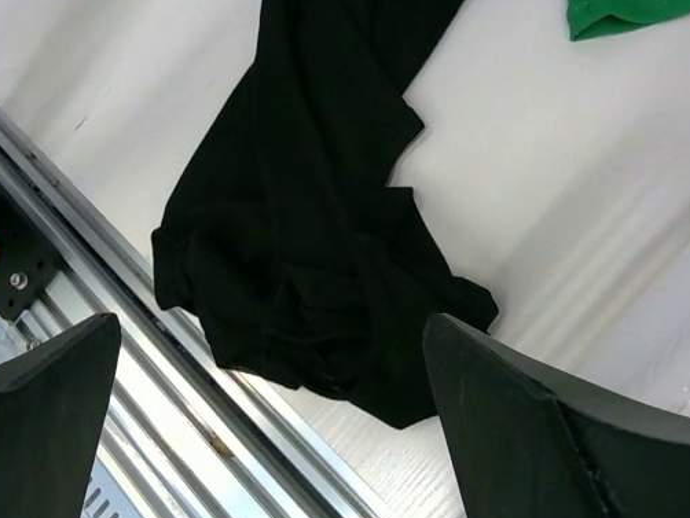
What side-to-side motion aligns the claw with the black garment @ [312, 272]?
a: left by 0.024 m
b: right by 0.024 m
b
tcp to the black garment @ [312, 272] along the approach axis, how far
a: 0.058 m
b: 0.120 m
b
